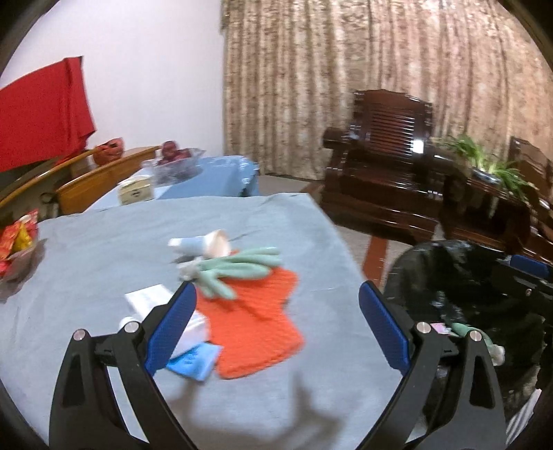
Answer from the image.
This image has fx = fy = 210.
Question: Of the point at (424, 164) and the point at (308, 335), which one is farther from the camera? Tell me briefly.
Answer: I'd go with the point at (424, 164).

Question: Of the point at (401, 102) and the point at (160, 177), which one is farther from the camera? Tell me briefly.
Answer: I'd go with the point at (401, 102).

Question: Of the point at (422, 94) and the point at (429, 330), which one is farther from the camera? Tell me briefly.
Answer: I'd go with the point at (422, 94).

